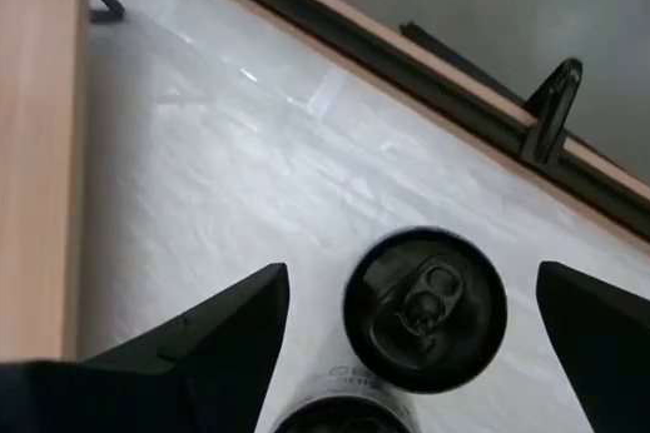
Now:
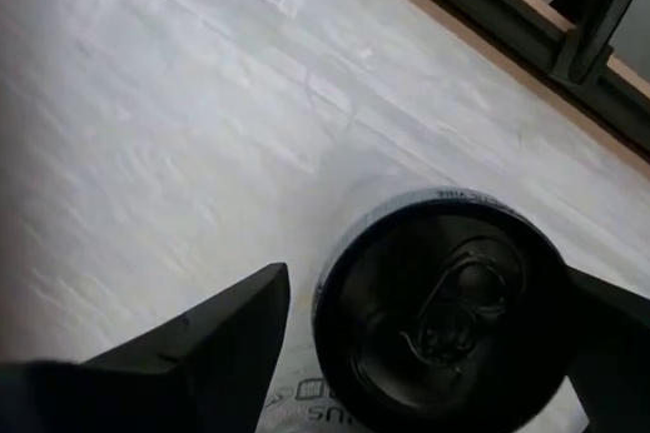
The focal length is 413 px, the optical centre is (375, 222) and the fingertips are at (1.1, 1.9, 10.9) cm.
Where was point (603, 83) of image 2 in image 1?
[562, 162]
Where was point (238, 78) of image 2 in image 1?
[282, 169]
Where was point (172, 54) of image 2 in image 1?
[234, 154]
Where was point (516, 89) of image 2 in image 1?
[499, 170]
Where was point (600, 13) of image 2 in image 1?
[553, 110]
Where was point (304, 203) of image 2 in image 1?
[334, 264]
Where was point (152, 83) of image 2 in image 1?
[218, 175]
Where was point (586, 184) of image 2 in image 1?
[563, 241]
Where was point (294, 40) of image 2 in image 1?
[325, 141]
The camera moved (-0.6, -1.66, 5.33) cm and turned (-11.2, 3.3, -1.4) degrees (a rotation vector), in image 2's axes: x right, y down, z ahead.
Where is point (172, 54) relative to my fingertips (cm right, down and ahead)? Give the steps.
Same point in image 1: (234, 154)
Lens distortion: small, but the shift is too small to rely on once the turn is undone
Depth ≈ 21.4 cm
Right of the camera ≈ -10.7 cm
Down from the camera ≈ -8.8 cm
From the fingertips = (right, down, depth) - fingertips = (-10.7, -8.8, 21.4) - (1.1, 1.9, 10.9) = (-11.8, -10.7, 10.5) cm
Between the fingers? no
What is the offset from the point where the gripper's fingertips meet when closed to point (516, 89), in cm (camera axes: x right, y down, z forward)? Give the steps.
Same point in image 1: (499, 170)
Lens distortion: small
Corrected for the turn = (499, 170) rotated by (11.2, -3.3, 1.4) degrees = (481, 89)
Shift in x = 481 - 516 = -35 px
Pixels from centre = 481 - 375 = 106 px
Depth = (focal length · move right - pixels from centre · move ahead) / shift = (413 · (-0.6) - 106 · 5.33) / (-35) = (-247.8 - 564.98) / (-35) = -812.78 / (-35) = 23.2 cm
Right of the camera = (x - centre x) · depth / focal length = (516 - 375) · 23.2 / 413 = 7.9 cm
Down from the camera = (y - centre y) · depth / focal length = (89 - 222) · 23.2 / 413 = -7.5 cm
From the fingertips = (right, down, depth) - fingertips = (7.9, -7.5, 23.2) - (1.1, 1.9, 10.9) = (6.8, -9.4, 12.3) cm
Between the fingers? no
